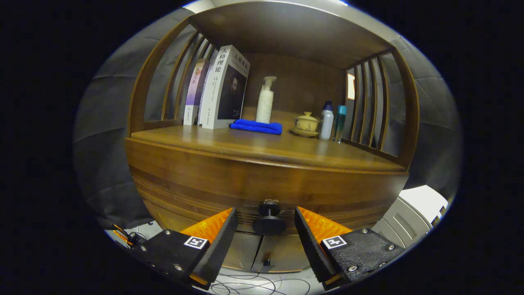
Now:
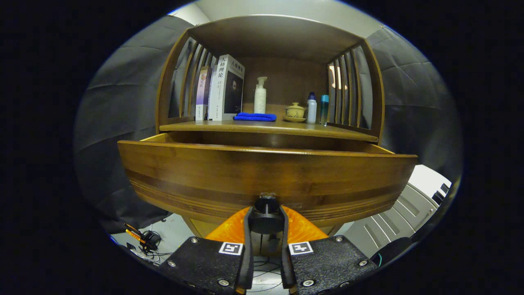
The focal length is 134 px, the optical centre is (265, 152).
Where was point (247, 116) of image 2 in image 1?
[247, 125]
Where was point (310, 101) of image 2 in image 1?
[326, 112]
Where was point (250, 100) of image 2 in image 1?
[252, 104]
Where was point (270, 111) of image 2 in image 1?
[275, 119]
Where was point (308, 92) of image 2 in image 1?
[323, 100]
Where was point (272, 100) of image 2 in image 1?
[279, 106]
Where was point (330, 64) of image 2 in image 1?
[350, 71]
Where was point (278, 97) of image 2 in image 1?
[286, 103]
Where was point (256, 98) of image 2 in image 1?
[260, 102]
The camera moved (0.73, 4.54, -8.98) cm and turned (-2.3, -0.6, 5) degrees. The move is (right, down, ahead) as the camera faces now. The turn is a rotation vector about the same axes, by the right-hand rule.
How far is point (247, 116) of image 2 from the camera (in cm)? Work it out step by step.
Match in image 1: (247, 125)
Lens distortion: too large to triangulate
Depth ~ 42.0 cm
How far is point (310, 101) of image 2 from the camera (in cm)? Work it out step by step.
Match in image 1: (326, 112)
Lens distortion: too large to triangulate
Depth ~ 42.4 cm
